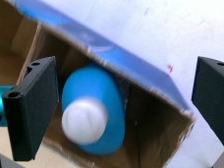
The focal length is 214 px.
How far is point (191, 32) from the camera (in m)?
0.321
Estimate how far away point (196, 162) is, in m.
0.354
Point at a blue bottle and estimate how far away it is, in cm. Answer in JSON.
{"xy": [93, 108], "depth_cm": 15.0}
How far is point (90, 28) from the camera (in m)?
0.337
